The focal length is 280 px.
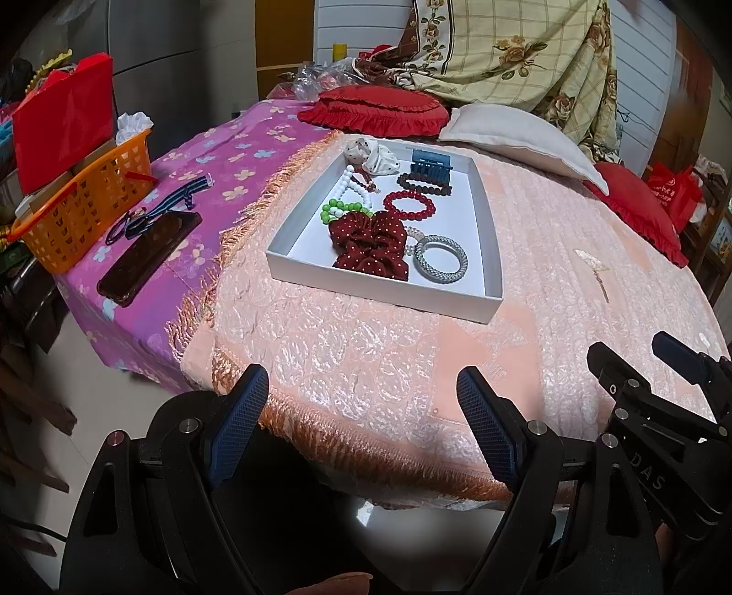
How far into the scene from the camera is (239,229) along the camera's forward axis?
302mm

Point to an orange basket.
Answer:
(87, 202)

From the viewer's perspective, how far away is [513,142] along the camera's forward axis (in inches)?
19.02

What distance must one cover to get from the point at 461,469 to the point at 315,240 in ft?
0.839

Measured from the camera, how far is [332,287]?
0.805 feet

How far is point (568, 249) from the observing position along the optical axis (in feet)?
1.084

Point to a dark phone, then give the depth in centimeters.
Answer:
[149, 256], 26.8 centimeters

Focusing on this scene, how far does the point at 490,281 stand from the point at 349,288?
5.43 inches

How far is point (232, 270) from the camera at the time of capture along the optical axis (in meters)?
0.246

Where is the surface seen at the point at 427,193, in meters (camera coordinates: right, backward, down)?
(0.092, -0.372, -0.149)

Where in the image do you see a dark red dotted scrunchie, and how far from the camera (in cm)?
[371,245], 25.9 cm

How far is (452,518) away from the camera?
0.575 metres

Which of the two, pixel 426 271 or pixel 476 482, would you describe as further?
pixel 426 271

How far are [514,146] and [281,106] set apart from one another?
0.687 metres

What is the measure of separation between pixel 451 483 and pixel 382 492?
5.9cm

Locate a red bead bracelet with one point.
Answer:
(410,206)

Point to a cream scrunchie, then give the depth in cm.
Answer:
(371,154), 36.6 cm

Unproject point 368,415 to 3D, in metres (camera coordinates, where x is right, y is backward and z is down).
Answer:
(0.004, -0.182, 0.080)

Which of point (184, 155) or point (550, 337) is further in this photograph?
point (184, 155)

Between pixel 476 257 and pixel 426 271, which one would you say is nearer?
pixel 426 271

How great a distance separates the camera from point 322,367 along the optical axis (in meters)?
0.201

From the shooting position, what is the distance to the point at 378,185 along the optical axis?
1.243 ft

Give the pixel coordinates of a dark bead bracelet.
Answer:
(426,183)
